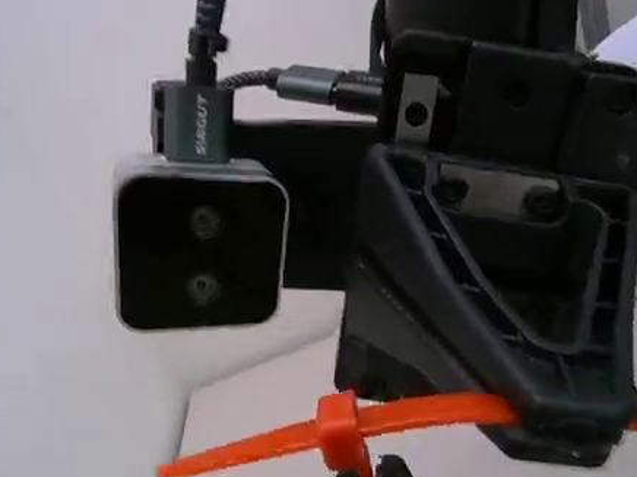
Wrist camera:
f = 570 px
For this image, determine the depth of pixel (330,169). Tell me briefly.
Maybe 16 centimeters.
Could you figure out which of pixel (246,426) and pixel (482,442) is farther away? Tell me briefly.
pixel (246,426)
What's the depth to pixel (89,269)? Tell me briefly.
88 centimeters.
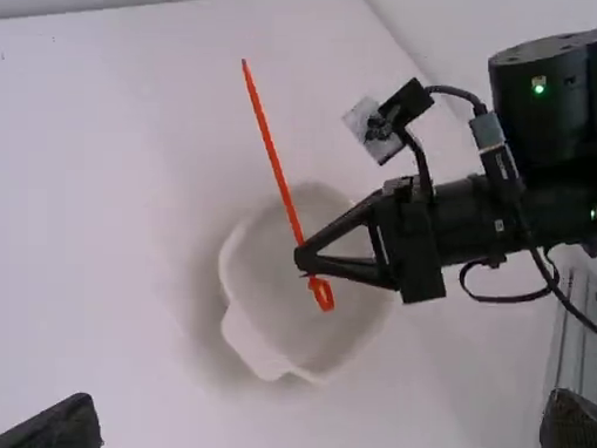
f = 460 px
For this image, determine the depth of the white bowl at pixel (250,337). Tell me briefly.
Maybe 32 centimeters.
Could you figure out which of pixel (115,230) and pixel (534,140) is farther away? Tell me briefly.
pixel (115,230)
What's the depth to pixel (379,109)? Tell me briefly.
29 centimeters.
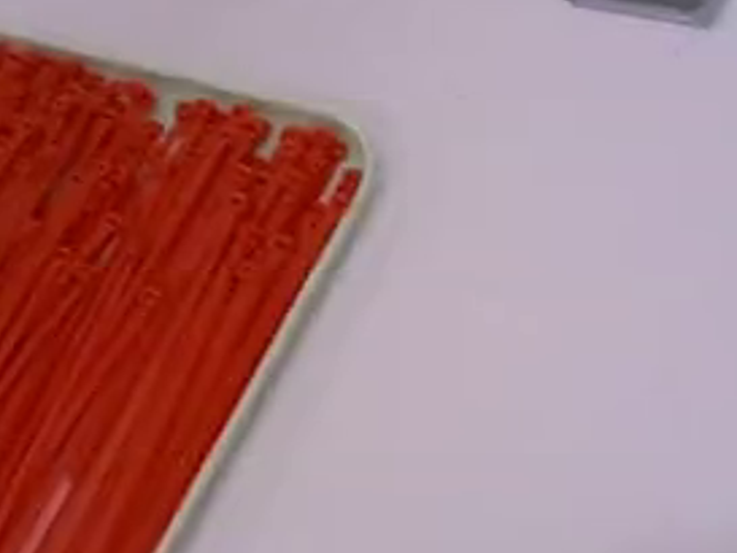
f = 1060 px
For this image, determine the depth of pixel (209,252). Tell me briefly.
Maybe 45 centimeters.
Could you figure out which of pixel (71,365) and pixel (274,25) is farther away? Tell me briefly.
pixel (274,25)
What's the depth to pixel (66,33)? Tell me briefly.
55 centimeters.
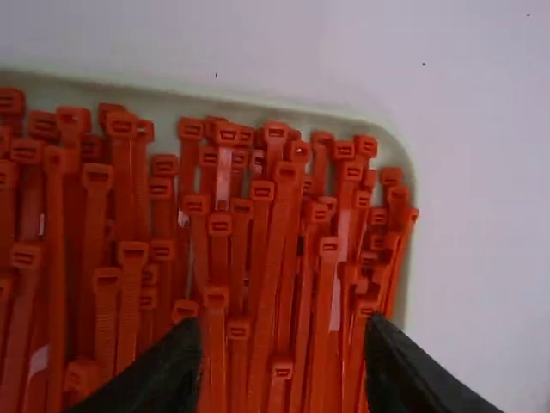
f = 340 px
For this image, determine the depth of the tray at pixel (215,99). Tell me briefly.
Maybe 13 centimeters.
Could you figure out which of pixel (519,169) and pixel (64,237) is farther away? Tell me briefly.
pixel (519,169)
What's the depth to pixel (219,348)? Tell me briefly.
13 centimeters.
